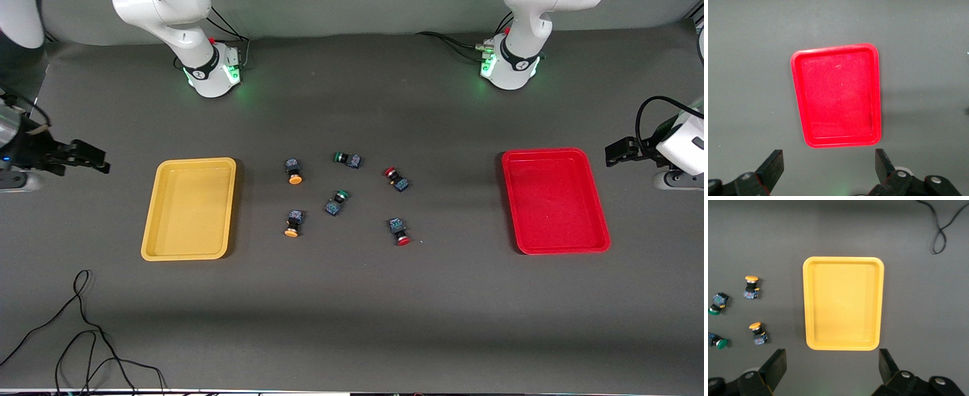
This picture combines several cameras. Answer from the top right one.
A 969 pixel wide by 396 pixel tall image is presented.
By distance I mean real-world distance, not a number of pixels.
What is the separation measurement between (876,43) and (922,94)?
0.721 feet

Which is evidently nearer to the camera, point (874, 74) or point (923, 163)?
point (874, 74)

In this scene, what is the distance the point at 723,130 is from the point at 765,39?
0.384 m

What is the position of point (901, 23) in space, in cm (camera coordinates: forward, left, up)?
(45.2, -17.9, 22.0)

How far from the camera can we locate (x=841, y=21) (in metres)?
0.463

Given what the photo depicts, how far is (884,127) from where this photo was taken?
0.545 meters

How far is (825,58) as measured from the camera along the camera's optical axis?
0.495 metres

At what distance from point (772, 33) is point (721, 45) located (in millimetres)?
180

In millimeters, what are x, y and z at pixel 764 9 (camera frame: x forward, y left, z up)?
(470, 227, 270)

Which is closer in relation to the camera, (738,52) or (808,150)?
(738,52)

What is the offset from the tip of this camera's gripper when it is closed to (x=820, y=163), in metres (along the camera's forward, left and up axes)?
(0.442, 0.063, -0.184)

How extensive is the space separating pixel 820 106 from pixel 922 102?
33.8 centimetres

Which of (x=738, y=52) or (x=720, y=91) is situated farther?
(x=720, y=91)

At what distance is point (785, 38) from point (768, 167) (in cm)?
45.4

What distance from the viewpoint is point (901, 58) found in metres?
0.479

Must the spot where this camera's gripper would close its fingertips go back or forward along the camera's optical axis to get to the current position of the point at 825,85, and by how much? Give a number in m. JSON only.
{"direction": "forward", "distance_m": 0.355}

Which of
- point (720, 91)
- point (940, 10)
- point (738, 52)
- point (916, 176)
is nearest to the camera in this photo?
point (940, 10)

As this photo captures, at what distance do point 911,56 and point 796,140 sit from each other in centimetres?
48.3

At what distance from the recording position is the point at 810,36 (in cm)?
48.1

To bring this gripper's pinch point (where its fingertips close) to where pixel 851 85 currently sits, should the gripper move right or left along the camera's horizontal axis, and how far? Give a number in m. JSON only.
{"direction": "right", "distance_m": 0.048}

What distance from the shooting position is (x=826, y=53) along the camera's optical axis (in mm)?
485

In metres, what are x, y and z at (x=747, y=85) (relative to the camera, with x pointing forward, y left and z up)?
(0.540, 0.320, 0.048)

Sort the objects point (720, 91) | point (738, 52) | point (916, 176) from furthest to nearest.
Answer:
point (916, 176) > point (720, 91) > point (738, 52)

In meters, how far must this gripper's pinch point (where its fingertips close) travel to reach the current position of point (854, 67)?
0.374

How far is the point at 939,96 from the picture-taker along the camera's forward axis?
50.2 cm

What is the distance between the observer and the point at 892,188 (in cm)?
8.7

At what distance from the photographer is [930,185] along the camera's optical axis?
92 mm
